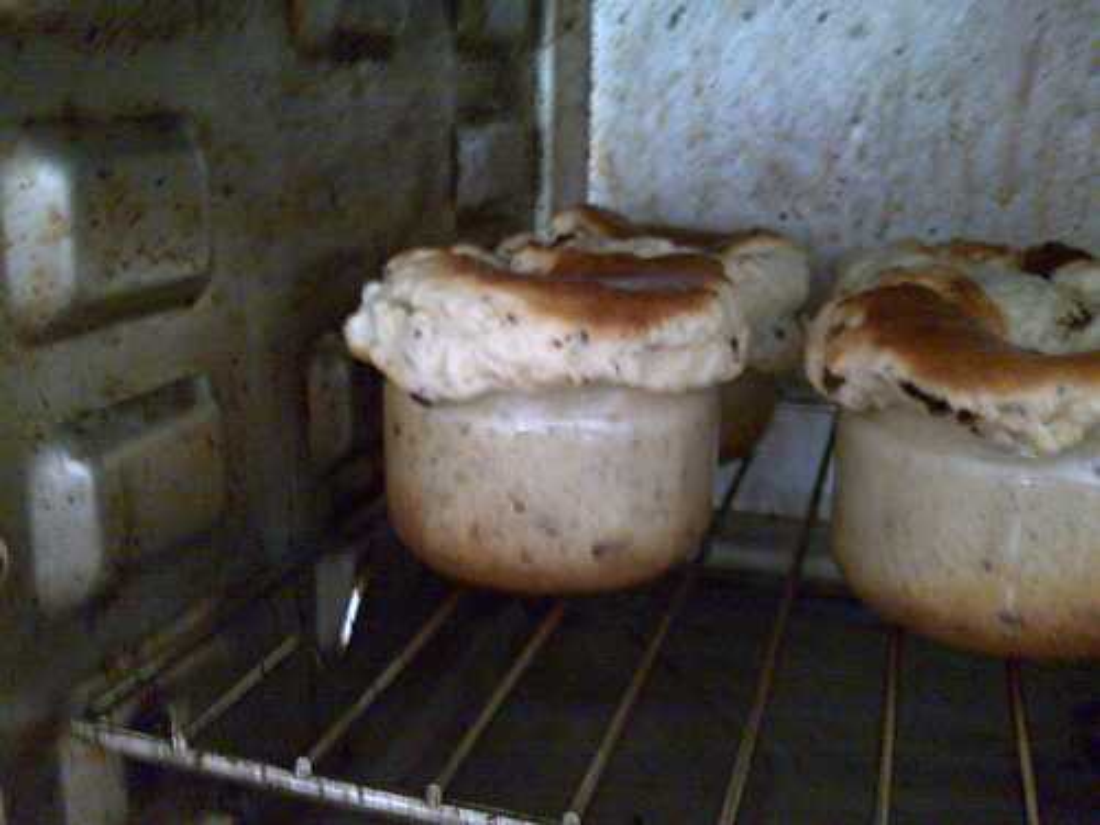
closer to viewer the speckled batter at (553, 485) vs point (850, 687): the speckled batter at (553, 485)
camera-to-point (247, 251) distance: 50.2 cm
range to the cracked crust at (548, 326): 47.9 cm
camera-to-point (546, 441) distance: 50.2 cm
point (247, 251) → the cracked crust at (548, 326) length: 8.8 cm
